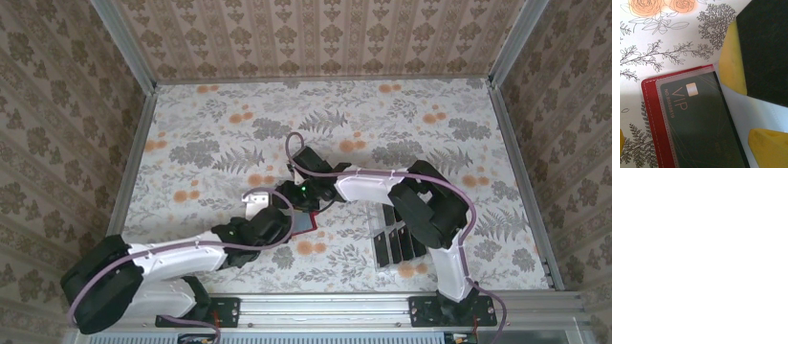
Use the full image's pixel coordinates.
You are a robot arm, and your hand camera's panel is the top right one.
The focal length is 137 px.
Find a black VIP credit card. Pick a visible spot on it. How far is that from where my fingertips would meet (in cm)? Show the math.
Where the fingertips would meet: at (691, 134), depth ≈ 9.4 cm
Black VIP credit card: at (704, 122), depth ≈ 12.0 cm
Forward = object depth - fingertip depth = 12.0 - 9.4 = 2.6 cm
Right of the fingertips ≈ 1.3 cm
Down from the fingertips ≈ -0.1 cm
Total distance = sqrt(forward^2 + right^2 + down^2) = sqrt(2.6^2 + 1.3^2 + (-0.1)^2) = 2.9 cm
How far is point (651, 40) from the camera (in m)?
0.141
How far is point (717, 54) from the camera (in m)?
0.140
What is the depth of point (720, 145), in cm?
11.6
